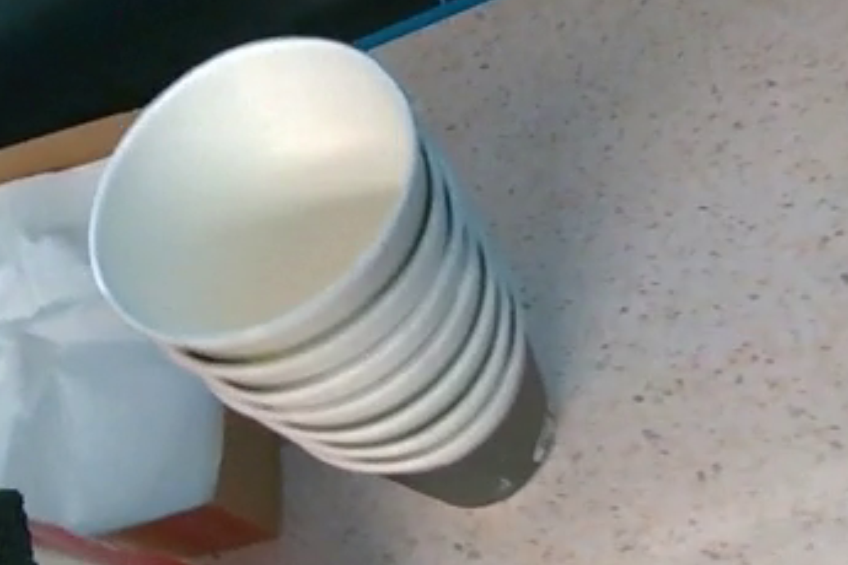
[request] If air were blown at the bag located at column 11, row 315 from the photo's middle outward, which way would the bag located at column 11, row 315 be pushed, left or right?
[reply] left
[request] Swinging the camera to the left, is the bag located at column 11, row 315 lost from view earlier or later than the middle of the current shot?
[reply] later
